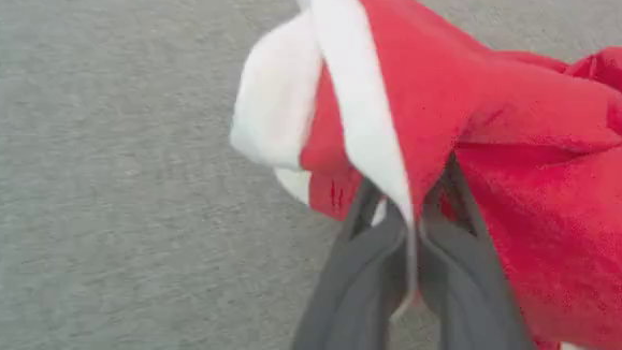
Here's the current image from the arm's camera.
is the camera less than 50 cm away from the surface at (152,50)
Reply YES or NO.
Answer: YES
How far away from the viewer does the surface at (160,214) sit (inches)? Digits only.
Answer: 7.6
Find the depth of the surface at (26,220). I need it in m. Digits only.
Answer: 0.184
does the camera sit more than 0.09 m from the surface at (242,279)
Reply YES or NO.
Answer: YES
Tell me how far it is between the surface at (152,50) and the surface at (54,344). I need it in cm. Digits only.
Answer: 11.2
